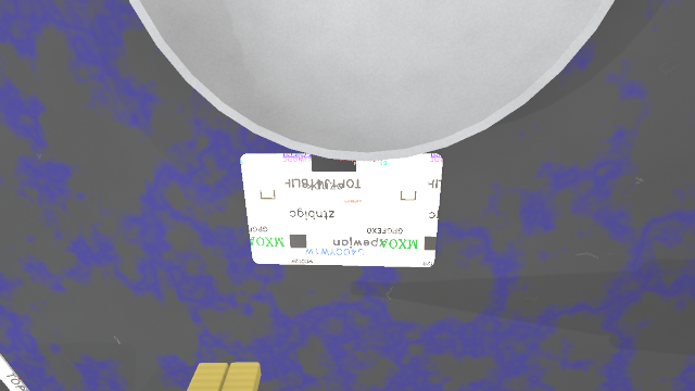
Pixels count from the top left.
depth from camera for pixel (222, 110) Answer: 11.1cm
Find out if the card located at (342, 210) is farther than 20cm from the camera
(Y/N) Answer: N
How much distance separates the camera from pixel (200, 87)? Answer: 10.9cm
